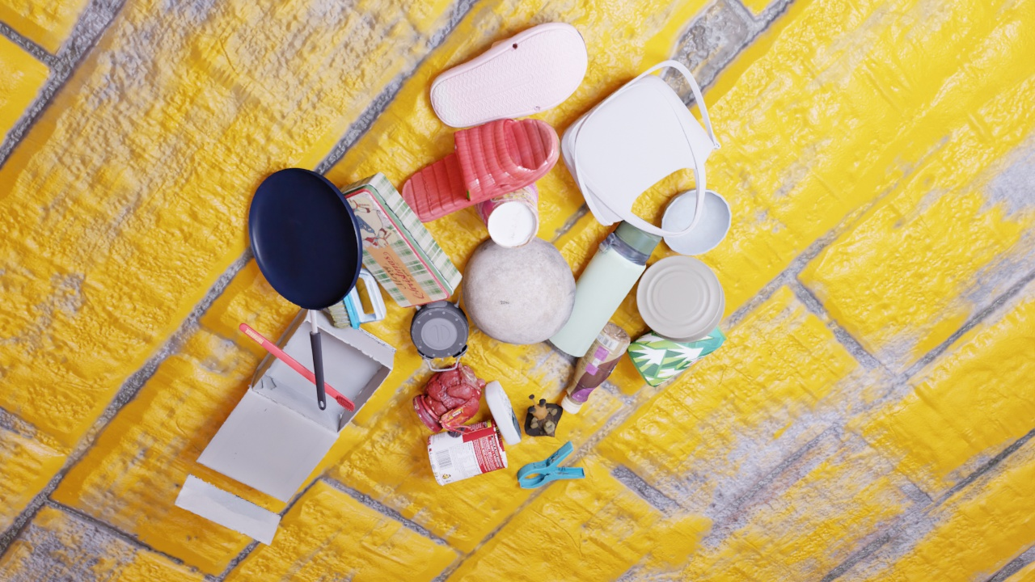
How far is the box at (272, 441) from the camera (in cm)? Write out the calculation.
Edge pixels: (353, 328), (216, 521)
Physical span parallel to the image plane ≈ 37.8 cm
Apparent span = sqrt((353 - 216)^2 + (521 - 328)^2) = 237 px
Focal length ≈ 740 px
Depth = focal length * physical span / apparent span = 740 * 37.8 / 237 = 118.0 cm
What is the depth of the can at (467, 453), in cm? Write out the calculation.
Edge pixels: (429, 462), (502, 441)
Physical span parallel to the image plane ≈ 12.8 cm
Apparent span = sqrt((502 - 429)^2 + (462 - 441)^2) = 76 px
Depth = focal length * physical span / apparent span = 740 * 12.8 / 76 = 124.6 cm
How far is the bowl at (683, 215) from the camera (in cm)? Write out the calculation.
Edge pixels: (661, 222), (730, 222)
Physical span parallel to the image plane ≈ 10.5 cm
Apparent span = 730 - 661 = 69 px
Depth = focal length * physical span / apparent span = 740 * 10.5 / 69 = 112.6 cm
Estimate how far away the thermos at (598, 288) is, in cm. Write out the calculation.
Edge pixels: (639, 229), (563, 351)
Physical span parallel to the image plane ≈ 22.1 cm
Apparent span = sqrt((639 - 563)^2 + (351 - 229)^2) = 144 px
Depth = focal length * physical span / apparent span = 740 * 22.1 / 144 = 113.6 cm
